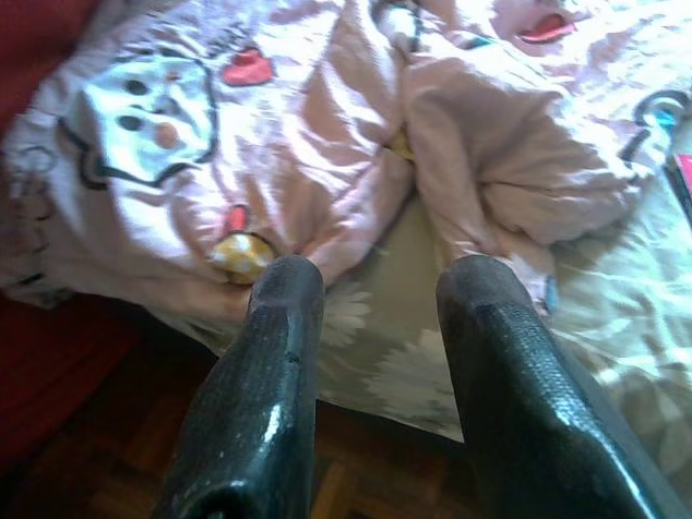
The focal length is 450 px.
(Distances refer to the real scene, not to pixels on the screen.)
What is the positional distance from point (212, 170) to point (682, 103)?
47.6cm

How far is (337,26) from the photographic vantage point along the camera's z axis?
439mm

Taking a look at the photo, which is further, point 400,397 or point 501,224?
point 400,397

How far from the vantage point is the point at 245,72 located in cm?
52.7

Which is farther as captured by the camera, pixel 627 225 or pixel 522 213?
pixel 627 225

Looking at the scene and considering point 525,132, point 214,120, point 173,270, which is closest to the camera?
point 525,132

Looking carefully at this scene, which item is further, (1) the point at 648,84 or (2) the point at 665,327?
(1) the point at 648,84

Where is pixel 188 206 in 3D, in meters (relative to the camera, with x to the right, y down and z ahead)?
(-0.155, -0.052, 0.430)

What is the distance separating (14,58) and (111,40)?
0.366ft

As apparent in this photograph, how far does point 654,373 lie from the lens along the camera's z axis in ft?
1.186

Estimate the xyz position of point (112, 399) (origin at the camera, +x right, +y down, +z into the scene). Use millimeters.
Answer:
(-452, 272, 844)

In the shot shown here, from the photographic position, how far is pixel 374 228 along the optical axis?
39.6cm

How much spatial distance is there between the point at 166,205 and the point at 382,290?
0.754 feet

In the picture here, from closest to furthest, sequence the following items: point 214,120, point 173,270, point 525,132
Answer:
point 525,132 < point 173,270 < point 214,120

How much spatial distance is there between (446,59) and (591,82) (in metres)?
0.217

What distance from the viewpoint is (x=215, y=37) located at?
54.2 cm

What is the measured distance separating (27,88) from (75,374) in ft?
1.649

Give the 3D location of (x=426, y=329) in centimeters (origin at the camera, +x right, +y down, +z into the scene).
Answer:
(7.3, 6.5, 40.1)

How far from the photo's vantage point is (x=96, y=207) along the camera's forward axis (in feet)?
1.451

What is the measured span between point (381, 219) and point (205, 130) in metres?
0.227

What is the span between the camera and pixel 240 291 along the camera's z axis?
0.410 meters

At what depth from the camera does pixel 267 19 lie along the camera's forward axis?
1.842 ft

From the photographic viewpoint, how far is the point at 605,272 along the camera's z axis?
15.77 inches
